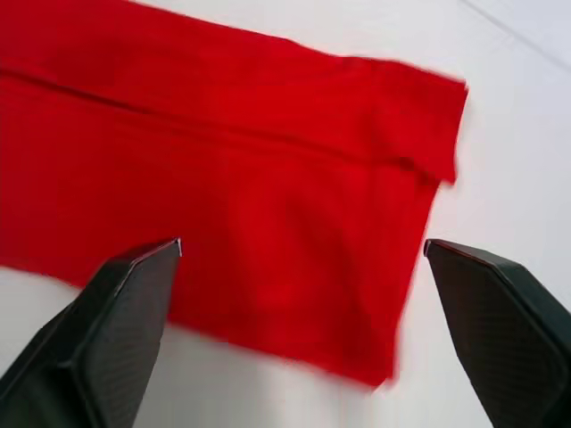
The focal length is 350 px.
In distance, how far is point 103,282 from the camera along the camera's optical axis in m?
0.066

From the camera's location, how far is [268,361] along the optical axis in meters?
0.123

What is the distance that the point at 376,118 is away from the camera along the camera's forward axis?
0.176m

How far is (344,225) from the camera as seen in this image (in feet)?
0.492

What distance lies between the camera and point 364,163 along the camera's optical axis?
0.553 ft

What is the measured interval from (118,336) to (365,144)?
141 mm

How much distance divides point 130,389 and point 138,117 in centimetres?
12.6

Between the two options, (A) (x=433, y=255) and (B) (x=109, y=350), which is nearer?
(B) (x=109, y=350)

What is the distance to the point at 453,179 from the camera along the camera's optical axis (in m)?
0.169

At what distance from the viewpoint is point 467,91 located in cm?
19.4

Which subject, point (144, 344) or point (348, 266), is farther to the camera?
point (348, 266)

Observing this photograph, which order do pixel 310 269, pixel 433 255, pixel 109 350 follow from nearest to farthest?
pixel 109 350, pixel 433 255, pixel 310 269

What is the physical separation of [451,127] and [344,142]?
60 millimetres

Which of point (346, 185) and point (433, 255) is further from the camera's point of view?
point (346, 185)

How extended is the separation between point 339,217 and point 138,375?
0.102 metres

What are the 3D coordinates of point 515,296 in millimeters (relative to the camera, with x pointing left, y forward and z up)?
(-42, 64, -16)

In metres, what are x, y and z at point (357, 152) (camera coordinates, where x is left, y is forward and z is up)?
(-0.035, 0.170, 0.028)

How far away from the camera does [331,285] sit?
13.8 centimetres

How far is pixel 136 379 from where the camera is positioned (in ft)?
0.232

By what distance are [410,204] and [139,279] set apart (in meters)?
0.128

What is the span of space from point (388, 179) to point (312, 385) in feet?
0.317

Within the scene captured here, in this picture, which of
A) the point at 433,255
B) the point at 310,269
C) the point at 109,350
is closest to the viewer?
the point at 109,350

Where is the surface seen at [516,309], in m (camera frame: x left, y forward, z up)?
(-0.042, 0.063, -0.018)
